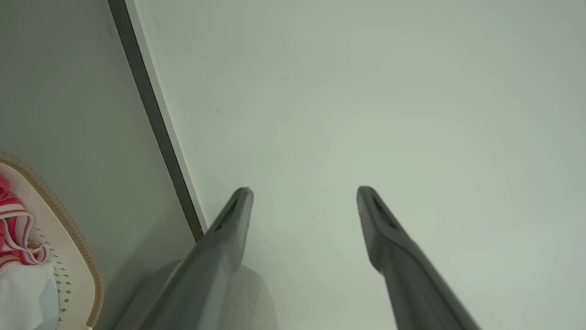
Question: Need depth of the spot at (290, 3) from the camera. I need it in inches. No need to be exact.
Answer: 21 inches

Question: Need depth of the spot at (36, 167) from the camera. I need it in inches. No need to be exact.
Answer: 17 inches

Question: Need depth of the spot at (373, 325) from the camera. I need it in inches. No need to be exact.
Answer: 44 inches

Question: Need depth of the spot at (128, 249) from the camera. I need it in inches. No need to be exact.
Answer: 25 inches

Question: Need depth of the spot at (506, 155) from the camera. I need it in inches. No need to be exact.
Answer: 25 inches

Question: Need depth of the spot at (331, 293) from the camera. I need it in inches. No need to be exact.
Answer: 40 inches

